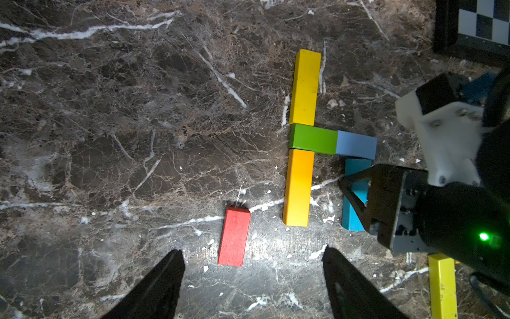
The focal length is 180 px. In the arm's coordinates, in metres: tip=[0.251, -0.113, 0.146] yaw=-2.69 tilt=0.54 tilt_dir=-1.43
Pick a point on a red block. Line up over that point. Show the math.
Red block: at (238, 217)
Spot straight below the gripper: (231, 202)
Offset right in the image ≈ 0.006 m
Offset up in the image ≈ -0.014 m
Image right, in the arm's axes = (cos(yaw), sin(yaw)) = (cos(-2.69), sin(-2.69)) = (-0.900, -0.436)
Image up, in the arm's axes = (-sin(yaw), cos(yaw)) = (0.436, -0.900)
Move = offset right * image right + offset up * image up = 0.006 * (-0.900, -0.436) + (-0.014) * (0.436, -0.900) = (-0.012, 0.010) m
Target = tip + move = (0.251, -0.113) + (-0.012, 0.010) = (0.239, -0.103) m
Length of the move = sqrt((-0.012)^2 + 0.010^2) = 0.016 m
Lined up to begin with (within 0.02 m)? 0.016 < 0.02, so yes
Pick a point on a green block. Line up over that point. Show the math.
Green block: at (309, 137)
Spot straight below the gripper: (231, 202)
Offset right in the image ≈ 0.097 m
Offset up in the image ≈ 0.076 m
Image right, in the arm's axes = (cos(yaw), sin(yaw)) = (cos(-2.69), sin(-2.69)) = (-0.900, -0.436)
Image up, in the arm's axes = (-sin(yaw), cos(yaw)) = (0.436, -0.900)
Move = offset right * image right + offset up * image up = 0.097 * (-0.900, -0.436) + 0.076 * (0.436, -0.900) = (-0.054, -0.111) m
Target = tip + move = (0.251, -0.113) + (-0.054, -0.111) = (0.197, -0.224) m
Length of the move = sqrt((-0.054)^2 + (-0.111)^2) = 0.123 m
Lined up to begin with (within 0.02 m)? 0.123 >= 0.02, so no
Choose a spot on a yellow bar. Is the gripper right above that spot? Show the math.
Yellow bar: at (300, 170)
Spot straight below the gripper: (231, 202)
Offset right in the image ≈ 0.085 m
Offset up in the image ≈ 0.039 m
Image right, in the arm's axes = (cos(yaw), sin(yaw)) = (cos(-2.69), sin(-2.69)) = (-0.900, -0.436)
Image up, in the arm's axes = (-sin(yaw), cos(yaw)) = (0.436, -0.900)
Move = offset right * image right + offset up * image up = 0.085 * (-0.900, -0.436) + 0.039 * (0.436, -0.900) = (-0.059, -0.072) m
Target = tip + move = (0.251, -0.113) + (-0.059, -0.072) = (0.192, -0.185) m
Length of the move = sqrt((-0.059)^2 + (-0.072)^2) = 0.093 m
Lined up (within 0.02 m)? 0.093 >= 0.02, so no
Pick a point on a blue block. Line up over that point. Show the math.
Blue block: at (355, 145)
Spot straight below the gripper: (231, 202)
Offset right in the image ≈ 0.164 m
Offset up in the image ≈ 0.068 m
Image right, in the arm's axes = (cos(yaw), sin(yaw)) = (cos(-2.69), sin(-2.69)) = (-0.900, -0.436)
Image up, in the arm's axes = (-sin(yaw), cos(yaw)) = (0.436, -0.900)
Move = offset right * image right + offset up * image up = 0.164 * (-0.900, -0.436) + 0.068 * (0.436, -0.900) = (-0.118, -0.133) m
Target = tip + move = (0.251, -0.113) + (-0.118, -0.133) = (0.133, -0.246) m
Length of the move = sqrt((-0.118)^2 + (-0.133)^2) = 0.178 m
Lined up to begin with (within 0.02 m)? 0.178 >= 0.02, so no
